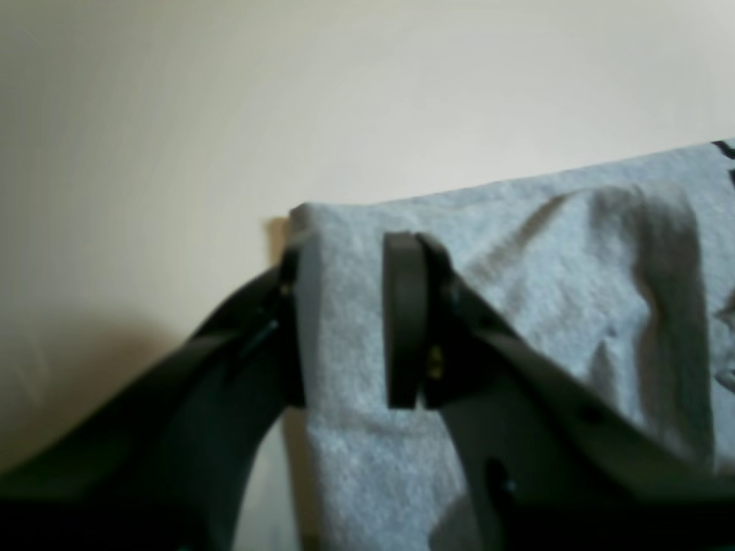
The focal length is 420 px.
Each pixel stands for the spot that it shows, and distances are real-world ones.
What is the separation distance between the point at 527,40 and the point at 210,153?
20.6 centimetres

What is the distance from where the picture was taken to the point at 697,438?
20.3cm

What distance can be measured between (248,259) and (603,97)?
0.774 feet

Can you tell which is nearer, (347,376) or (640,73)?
(347,376)

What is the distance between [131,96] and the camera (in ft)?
0.772

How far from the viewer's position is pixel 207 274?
228mm

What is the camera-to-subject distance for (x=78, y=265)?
0.221 metres

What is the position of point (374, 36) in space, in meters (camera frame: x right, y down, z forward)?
(0.004, -0.147, 0.257)

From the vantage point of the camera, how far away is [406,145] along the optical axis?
0.245 metres

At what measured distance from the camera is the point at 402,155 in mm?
244

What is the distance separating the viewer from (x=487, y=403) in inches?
3.09

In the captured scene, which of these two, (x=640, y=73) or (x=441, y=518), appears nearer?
(x=441, y=518)

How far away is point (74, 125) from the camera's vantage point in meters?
0.229

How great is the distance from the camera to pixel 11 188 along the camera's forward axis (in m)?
0.221

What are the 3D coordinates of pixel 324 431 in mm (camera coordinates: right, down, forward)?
(-19, 70, 185)

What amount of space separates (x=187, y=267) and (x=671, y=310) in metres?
0.255

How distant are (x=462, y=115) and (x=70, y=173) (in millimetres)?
225

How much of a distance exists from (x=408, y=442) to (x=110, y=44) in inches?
10.75

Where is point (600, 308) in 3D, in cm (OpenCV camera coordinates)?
(11.9, 1.7, 21.4)

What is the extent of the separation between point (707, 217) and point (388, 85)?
7.78 inches
